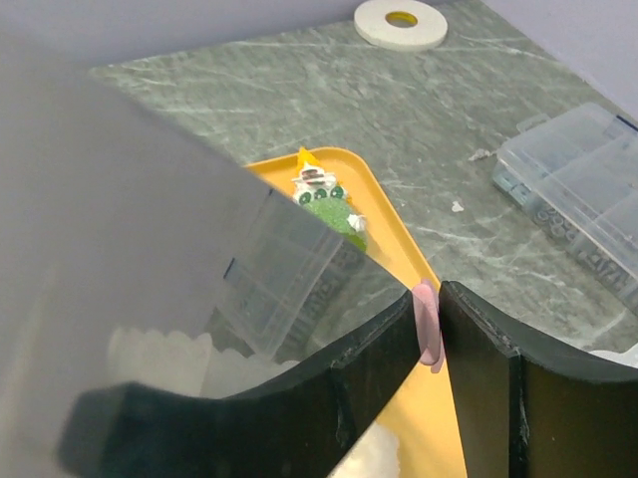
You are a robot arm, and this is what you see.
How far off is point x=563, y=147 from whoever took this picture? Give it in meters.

about 0.363 m

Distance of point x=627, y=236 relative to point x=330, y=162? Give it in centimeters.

about 25.2 cm

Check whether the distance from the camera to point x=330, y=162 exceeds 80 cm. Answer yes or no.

no

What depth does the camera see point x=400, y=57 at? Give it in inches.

about 20.3 in

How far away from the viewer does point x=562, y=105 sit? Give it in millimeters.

about 468 mm

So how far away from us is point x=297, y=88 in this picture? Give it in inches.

about 18.6 in

